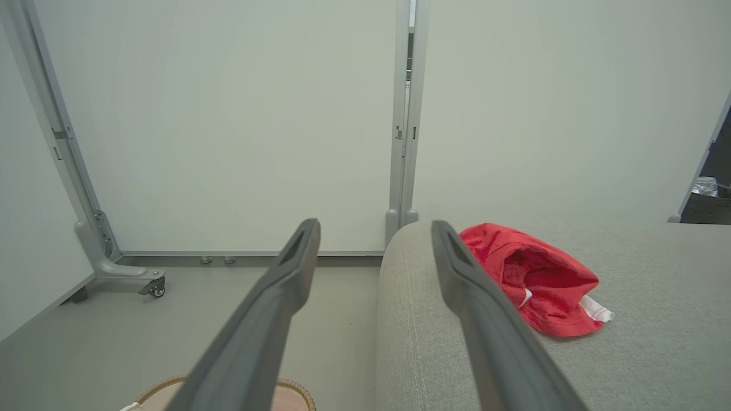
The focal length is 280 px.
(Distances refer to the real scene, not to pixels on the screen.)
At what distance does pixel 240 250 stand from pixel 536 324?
0.914m

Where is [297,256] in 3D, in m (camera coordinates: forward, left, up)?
(0.091, 0.022, -0.017)

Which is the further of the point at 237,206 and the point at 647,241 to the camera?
the point at 237,206

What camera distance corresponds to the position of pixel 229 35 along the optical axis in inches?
28.36

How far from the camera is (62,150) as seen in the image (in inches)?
29.71

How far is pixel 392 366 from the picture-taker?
0.339 meters

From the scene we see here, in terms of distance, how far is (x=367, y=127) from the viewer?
2.698ft

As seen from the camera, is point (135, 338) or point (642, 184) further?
point (642, 184)

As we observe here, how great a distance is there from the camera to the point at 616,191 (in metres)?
0.897

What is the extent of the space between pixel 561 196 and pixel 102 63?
1420 millimetres

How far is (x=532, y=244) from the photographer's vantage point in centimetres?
29.6

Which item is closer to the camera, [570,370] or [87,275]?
[570,370]

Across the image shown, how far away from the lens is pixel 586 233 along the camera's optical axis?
494mm

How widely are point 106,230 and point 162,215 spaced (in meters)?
0.205

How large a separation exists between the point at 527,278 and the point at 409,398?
7.47 inches

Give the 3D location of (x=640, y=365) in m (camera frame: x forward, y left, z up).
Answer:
(0.258, -0.270, -0.157)

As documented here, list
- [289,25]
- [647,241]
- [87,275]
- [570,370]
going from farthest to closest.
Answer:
[87,275] > [289,25] > [647,241] > [570,370]

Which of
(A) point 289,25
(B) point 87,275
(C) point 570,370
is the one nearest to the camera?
(C) point 570,370

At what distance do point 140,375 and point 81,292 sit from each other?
0.448m

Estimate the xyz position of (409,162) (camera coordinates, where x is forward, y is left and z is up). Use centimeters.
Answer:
(86.4, -13.6, 12.9)

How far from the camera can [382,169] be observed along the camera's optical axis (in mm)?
873

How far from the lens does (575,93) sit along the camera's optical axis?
78.3 centimetres
